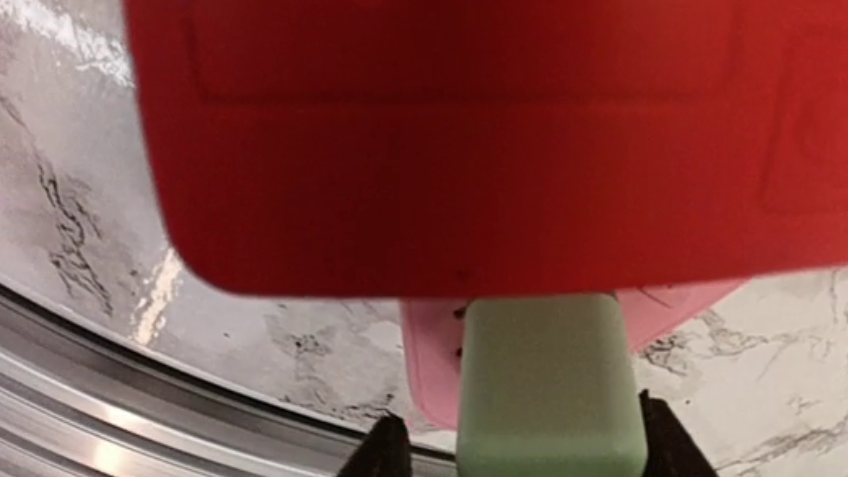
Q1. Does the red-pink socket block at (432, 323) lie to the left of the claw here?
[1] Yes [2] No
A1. 1

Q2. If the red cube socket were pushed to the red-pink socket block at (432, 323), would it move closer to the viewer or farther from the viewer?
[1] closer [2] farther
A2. 2

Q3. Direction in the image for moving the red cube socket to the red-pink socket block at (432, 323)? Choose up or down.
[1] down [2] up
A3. 1

